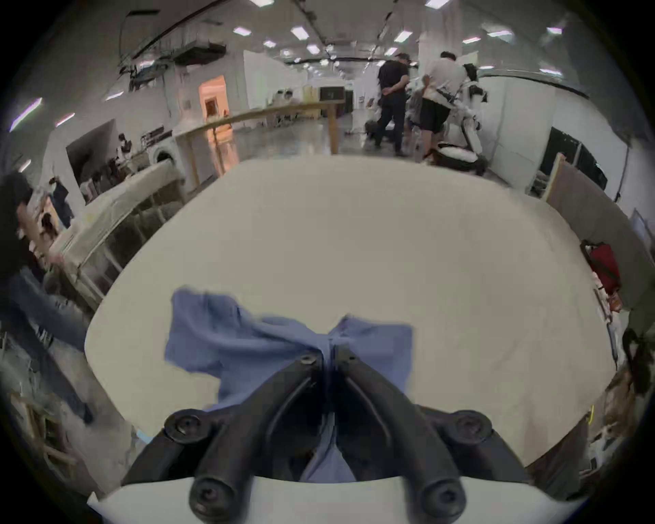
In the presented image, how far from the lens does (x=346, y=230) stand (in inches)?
17.65

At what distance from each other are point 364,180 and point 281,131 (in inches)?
216.34

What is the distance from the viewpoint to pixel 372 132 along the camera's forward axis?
2.909 meters

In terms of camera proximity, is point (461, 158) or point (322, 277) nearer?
point (322, 277)

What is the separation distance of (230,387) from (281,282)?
201 millimetres

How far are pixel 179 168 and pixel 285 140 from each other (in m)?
2.720

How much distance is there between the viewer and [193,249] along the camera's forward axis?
43.7 cm

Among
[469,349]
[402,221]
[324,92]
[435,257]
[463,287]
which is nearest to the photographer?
[469,349]

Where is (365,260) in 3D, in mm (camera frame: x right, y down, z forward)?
(75, -5, 380)

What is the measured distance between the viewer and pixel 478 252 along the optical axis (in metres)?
0.382

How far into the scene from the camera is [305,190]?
619 mm

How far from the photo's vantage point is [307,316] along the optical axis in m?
0.300

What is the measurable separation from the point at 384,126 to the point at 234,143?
4144 mm

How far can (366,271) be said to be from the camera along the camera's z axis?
0.360 metres

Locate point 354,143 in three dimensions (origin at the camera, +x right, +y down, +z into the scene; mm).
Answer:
(468, -2068, 2955)

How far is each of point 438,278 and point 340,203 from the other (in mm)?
337

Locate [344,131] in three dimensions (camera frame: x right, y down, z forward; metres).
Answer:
(0.357, -2.805, 3.538)

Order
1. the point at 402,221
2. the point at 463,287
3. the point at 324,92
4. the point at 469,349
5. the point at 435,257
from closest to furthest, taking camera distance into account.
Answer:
the point at 469,349, the point at 463,287, the point at 435,257, the point at 402,221, the point at 324,92

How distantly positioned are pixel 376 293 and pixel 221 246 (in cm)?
37.7

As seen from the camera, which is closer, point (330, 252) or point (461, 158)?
point (330, 252)

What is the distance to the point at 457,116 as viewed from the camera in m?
1.594

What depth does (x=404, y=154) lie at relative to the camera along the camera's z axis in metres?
2.380

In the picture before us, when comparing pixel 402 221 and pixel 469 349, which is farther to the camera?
pixel 402 221
